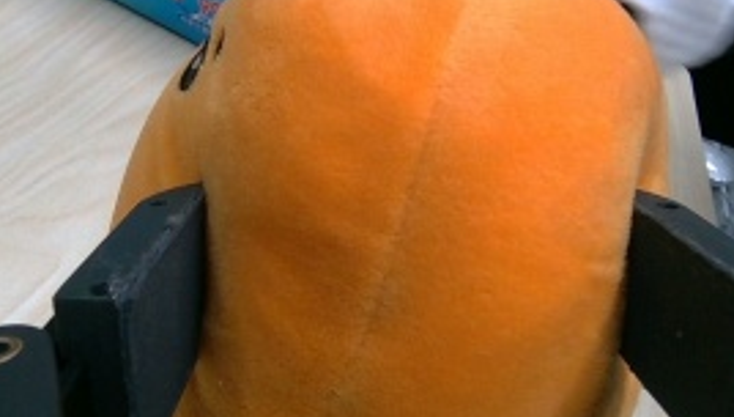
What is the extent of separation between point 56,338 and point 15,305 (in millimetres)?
126

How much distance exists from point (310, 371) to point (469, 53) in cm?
4.5

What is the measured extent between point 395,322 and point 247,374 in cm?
2.2

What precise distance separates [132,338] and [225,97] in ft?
0.111

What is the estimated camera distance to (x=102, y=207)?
203mm

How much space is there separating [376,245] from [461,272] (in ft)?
0.036

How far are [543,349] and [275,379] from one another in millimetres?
35

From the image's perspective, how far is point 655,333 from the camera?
0.083 m

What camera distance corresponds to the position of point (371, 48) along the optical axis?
7.4 centimetres

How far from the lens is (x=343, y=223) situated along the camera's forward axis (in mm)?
74

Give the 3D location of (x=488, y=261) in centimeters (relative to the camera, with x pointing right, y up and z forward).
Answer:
(1.5, -0.6, 7.4)

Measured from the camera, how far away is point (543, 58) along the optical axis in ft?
0.252

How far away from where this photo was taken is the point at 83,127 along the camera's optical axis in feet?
0.743

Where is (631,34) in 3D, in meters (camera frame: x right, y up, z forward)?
(0.039, 0.026, 0.087)

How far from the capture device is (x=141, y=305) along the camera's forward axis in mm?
66

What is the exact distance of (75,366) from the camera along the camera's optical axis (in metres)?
0.064

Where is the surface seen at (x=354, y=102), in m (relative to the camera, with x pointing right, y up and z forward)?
(-0.002, 0.013, 0.073)

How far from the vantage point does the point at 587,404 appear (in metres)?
0.084
